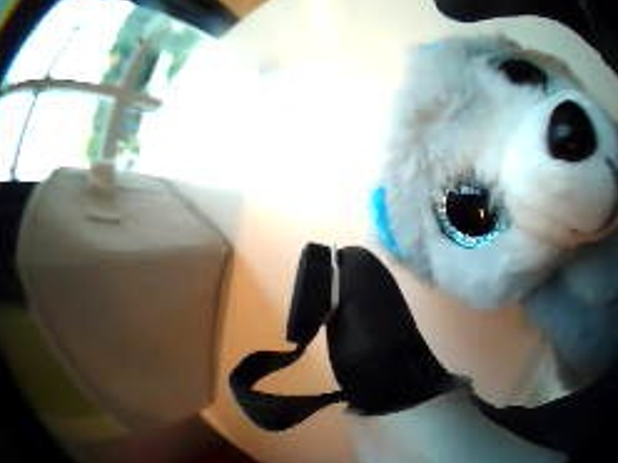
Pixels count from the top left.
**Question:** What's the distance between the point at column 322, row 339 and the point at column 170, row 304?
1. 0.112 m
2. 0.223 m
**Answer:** 1.

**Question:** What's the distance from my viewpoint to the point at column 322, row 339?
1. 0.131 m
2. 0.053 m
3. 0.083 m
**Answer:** 1.

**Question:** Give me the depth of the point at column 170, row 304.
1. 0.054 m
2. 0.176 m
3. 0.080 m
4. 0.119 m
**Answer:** 4.

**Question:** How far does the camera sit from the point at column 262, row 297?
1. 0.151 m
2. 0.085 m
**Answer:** 1.

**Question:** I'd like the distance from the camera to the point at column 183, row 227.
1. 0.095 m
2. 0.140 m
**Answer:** 2.

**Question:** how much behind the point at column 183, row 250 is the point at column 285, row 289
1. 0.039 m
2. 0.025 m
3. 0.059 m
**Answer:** 2.

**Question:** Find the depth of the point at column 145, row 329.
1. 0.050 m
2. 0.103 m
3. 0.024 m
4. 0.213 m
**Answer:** 2.

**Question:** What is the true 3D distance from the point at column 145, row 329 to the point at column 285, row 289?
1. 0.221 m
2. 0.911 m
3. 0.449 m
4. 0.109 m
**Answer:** 4.

